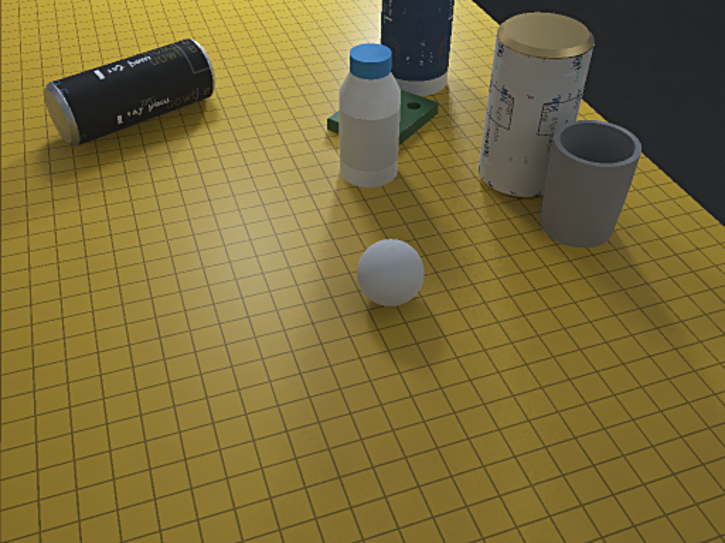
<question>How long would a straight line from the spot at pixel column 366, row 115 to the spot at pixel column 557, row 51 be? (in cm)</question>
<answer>14</answer>
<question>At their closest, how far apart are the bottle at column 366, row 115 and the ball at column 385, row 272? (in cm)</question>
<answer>10</answer>
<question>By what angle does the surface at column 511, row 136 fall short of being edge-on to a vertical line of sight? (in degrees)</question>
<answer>0</answer>
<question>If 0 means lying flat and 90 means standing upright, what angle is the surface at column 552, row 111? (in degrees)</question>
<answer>90</answer>
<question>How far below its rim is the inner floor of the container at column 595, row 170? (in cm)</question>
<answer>7</answer>
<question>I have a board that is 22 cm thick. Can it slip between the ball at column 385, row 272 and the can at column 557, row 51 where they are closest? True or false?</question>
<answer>false</answer>
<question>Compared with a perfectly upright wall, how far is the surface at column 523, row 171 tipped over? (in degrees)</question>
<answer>0</answer>
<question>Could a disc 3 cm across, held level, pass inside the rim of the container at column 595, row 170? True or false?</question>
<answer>true</answer>
